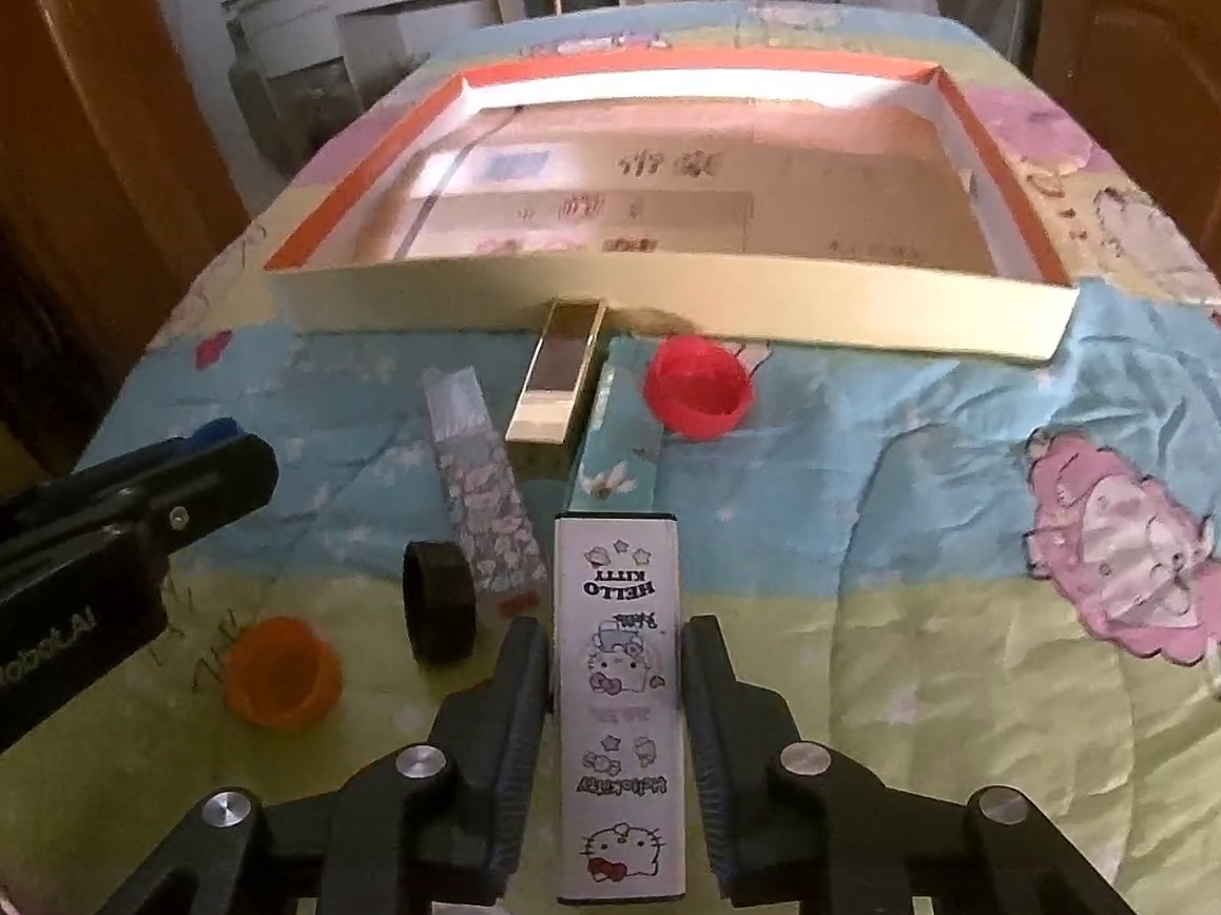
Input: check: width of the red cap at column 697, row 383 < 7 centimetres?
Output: yes
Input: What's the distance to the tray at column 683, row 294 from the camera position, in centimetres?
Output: 20.0 centimetres
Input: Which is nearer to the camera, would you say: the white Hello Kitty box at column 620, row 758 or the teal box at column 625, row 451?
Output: the white Hello Kitty box
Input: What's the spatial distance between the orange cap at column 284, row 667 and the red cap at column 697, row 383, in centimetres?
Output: 13.9 centimetres
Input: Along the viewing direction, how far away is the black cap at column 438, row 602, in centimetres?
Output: 13.8 centimetres
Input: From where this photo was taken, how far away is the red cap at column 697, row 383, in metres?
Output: 0.184 metres
